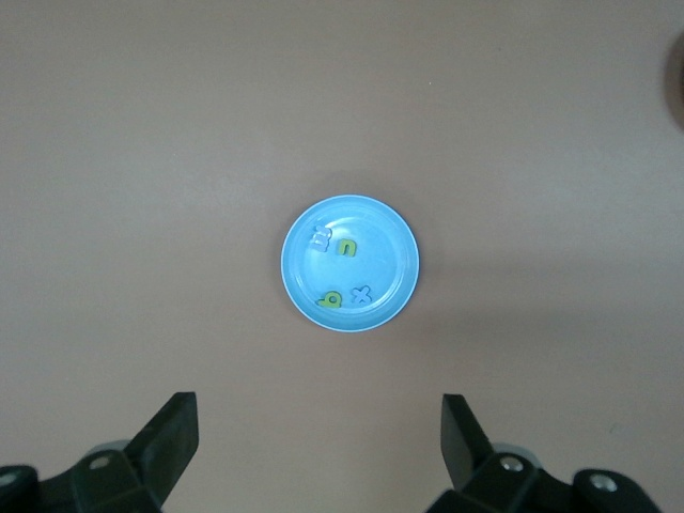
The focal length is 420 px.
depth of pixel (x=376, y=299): 62.3 centimetres.
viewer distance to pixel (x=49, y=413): 65.2 centimetres.
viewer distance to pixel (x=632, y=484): 9.7 centimetres.
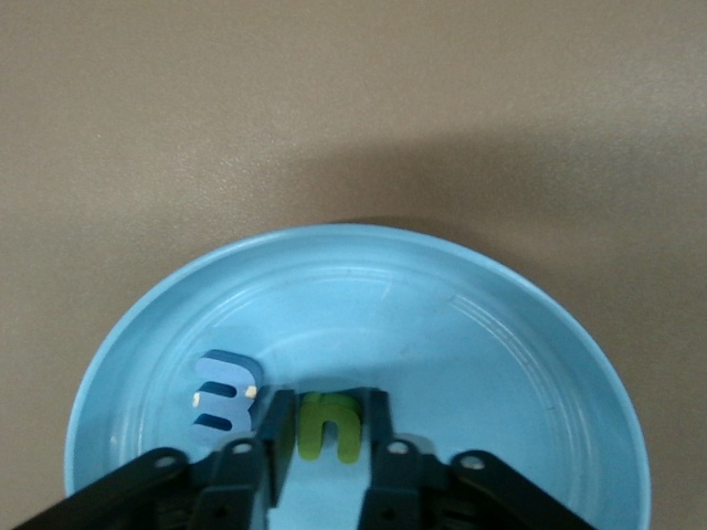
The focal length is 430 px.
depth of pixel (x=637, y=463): 13.6 centimetres.
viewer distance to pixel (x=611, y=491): 14.5 centimetres.
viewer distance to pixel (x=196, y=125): 15.0 centimetres.
